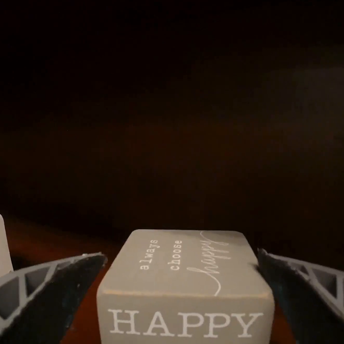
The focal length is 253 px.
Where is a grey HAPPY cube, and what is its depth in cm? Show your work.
Location: (183, 340)
Endpoints: (98, 319), (271, 323)
Apparent span = √((271 − 98)² + (323 − 319)²) = 173 px
True span ≈ 7.0 cm
Distance = focal length × true span / apparent span = 253 × 7.0 / 173 = 10.2 cm
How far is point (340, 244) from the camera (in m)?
0.256
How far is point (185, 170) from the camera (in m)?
0.326
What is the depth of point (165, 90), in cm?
32.0
